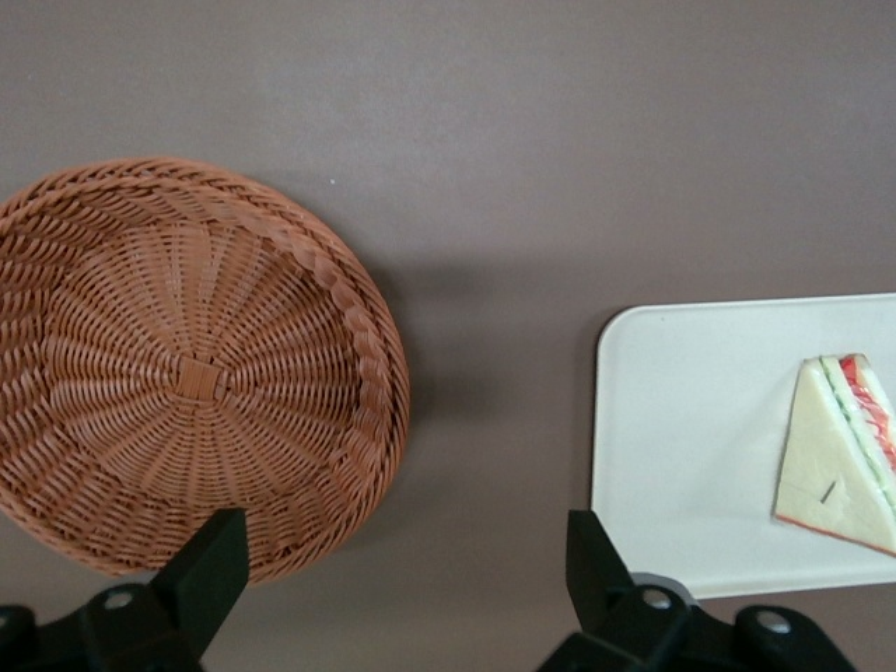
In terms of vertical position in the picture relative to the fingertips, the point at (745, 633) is further down.
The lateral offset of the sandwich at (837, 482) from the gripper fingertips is 11.6 inches right.
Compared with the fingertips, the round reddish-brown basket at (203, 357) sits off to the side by 6.3 inches left.
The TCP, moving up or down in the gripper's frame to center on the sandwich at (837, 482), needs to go 3.4 inches down.
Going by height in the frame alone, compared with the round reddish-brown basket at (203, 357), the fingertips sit lower.
